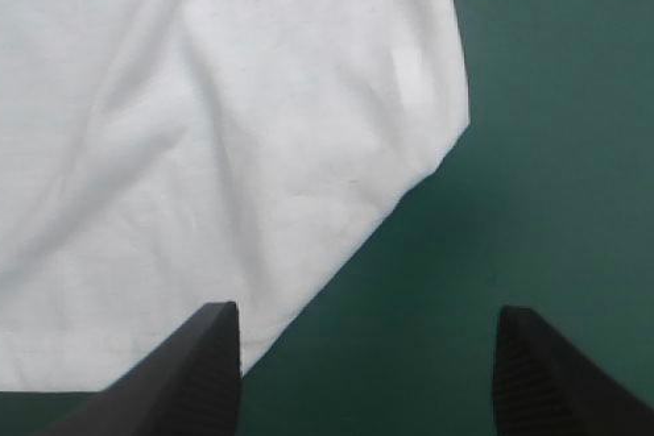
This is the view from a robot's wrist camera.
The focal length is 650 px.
Q1. is the small paler rectangle at pixel 408,77 left of the jaws
Reply YES or NO.
A1. NO

Q2. The small paler rectangle at pixel 408,77 is how far from the camera (mm)?
A2. around 231 millimetres

